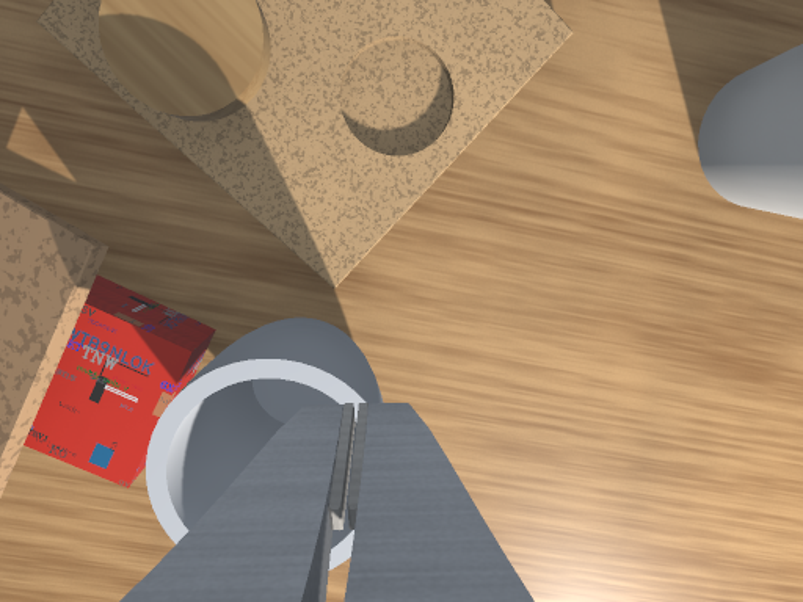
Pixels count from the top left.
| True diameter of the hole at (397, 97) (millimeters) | 39 mm |
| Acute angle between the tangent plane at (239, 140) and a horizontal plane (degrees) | 0° |
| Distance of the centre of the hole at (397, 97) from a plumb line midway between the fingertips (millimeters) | 75 mm |
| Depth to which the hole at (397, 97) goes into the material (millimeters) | 6 mm |
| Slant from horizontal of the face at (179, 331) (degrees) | 90° |
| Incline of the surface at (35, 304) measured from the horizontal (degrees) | 17° |
